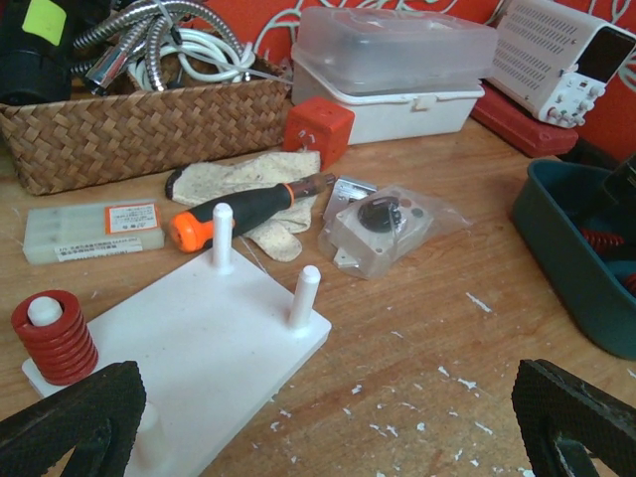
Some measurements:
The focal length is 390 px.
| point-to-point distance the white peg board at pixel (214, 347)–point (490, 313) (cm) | 24.4 |
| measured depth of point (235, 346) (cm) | 26.3 |
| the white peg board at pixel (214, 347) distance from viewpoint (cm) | 25.9 |
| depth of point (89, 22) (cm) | 36.4 |
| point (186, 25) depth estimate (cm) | 41.4 |
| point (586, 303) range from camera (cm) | 34.4 |
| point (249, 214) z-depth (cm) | 33.7 |
